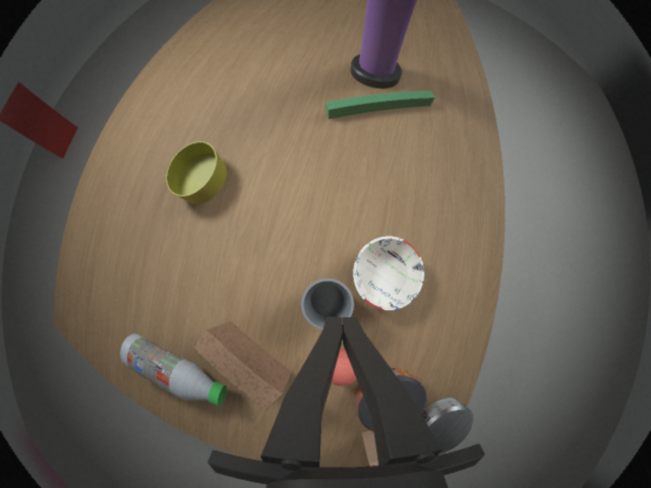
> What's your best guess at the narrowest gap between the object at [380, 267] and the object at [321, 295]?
1.0 centimetres
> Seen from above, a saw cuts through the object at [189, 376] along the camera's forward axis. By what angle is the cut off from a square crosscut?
12°
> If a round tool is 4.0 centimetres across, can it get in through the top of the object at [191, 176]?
yes
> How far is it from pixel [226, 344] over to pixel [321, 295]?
12.1 centimetres
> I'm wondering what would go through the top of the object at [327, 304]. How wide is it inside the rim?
4.5 centimetres
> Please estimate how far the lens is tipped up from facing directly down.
9°
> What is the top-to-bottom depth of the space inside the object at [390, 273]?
2.5 centimetres
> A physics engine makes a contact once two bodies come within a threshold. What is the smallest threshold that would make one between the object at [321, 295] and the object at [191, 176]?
17.9 centimetres
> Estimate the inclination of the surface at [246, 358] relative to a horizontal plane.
89°
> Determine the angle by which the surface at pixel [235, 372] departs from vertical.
90°
